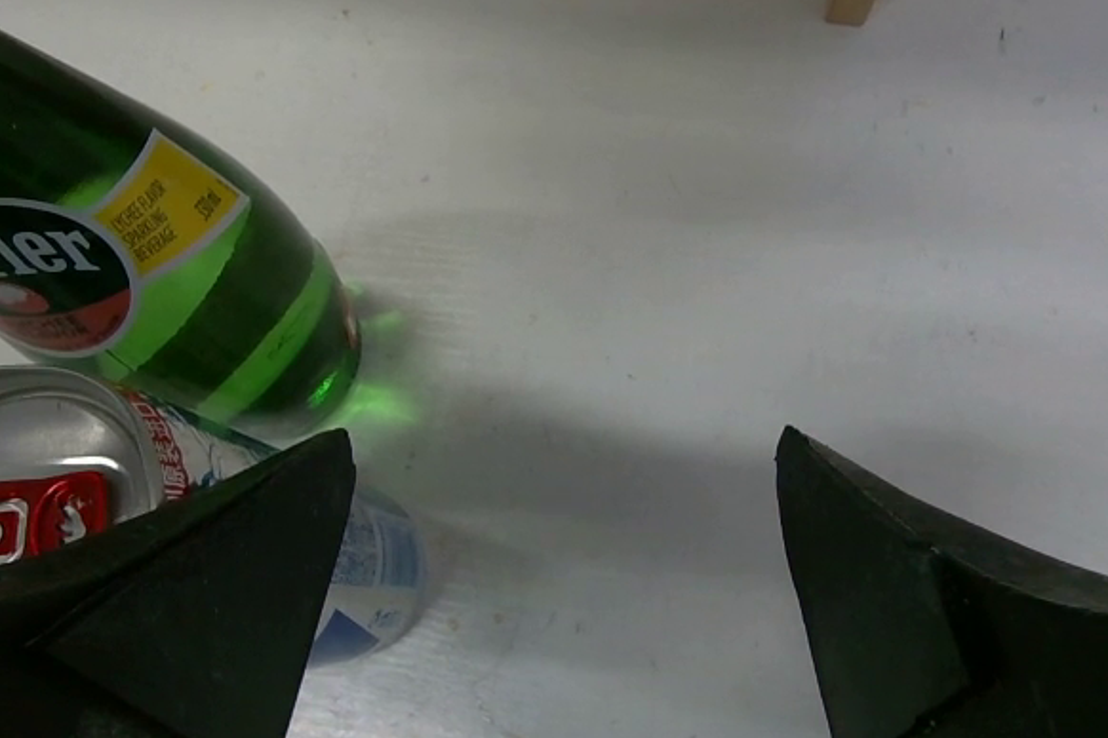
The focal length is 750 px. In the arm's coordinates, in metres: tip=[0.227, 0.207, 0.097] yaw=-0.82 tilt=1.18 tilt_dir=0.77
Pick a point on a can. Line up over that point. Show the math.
Can: pixel (69, 455)
Going straight down, the gripper lands at: (586, 506)
Gap right in the picture ≈ -0.070 m
Gap up in the picture ≈ -0.007 m (measured in the arm's xy plane; from this camera angle, the point appears above the landing spot)
Picture right, in the arm's axes = (cos(yaw), sin(yaw)) = (cos(-0.82), sin(-0.82)) = (0.682, -0.731)
Picture up, in the arm's axes = (-sin(yaw), cos(yaw)) = (0.731, 0.682)
Move = gap right × picture right + gap up × picture up = -0.070 × (0.682, -0.731) + (-0.007) × (0.731, 0.682) = (-0.053, 0.046) m
New position = tip + move = (0.227, 0.207) + (-0.053, 0.046) = (0.174, 0.253) m
Distance to move = √((-0.053)² + 0.046²) = 0.070 m
Lined up before the move (within 0.02 m)? 0.070 ≥ 0.02, so no
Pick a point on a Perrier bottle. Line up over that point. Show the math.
Perrier bottle: pixel (128, 255)
Going straight down, the gripper lands at: (586, 506)
Gap right in the picture ≈ -0.080 m
Gap up in the picture ≈ 0.034 m
Picture right, in the arm's axes = (cos(yaw), sin(yaw)) = (cos(-0.82), sin(-0.82)) = (0.682, -0.731)
Picture up, in the arm's axes = (-sin(yaw), cos(yaw)) = (0.731, 0.682)
Move = gap right × picture right + gap up × picture up = -0.080 × (0.682, -0.731) + 0.034 × (0.731, 0.682) = (-0.030, 0.082) m
New position = tip + move = (0.227, 0.207) + (-0.030, 0.082) = (0.197, 0.289) m
Distance to move = √((-0.030)² + 0.082²) = 0.087 m
Lined up before the move (within 0.02 m)? 0.087 ≥ 0.02, so no
